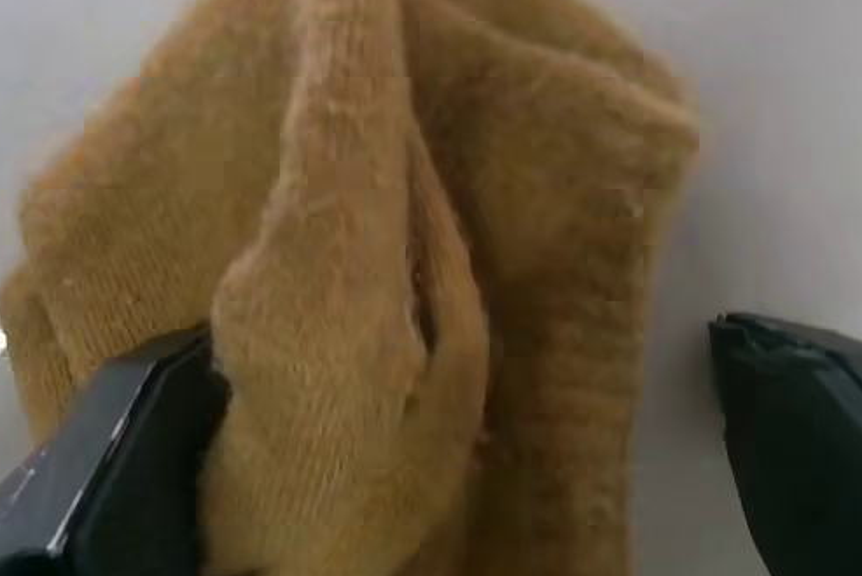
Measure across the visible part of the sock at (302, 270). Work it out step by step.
Real span ≈ 8.4 cm
Edges: (23, 237), (648, 311)
Span in the image = √((648 − 23)² + (311 − 237)²) = 629 px
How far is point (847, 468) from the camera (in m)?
0.067
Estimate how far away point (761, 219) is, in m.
0.100
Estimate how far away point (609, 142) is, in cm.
8.2
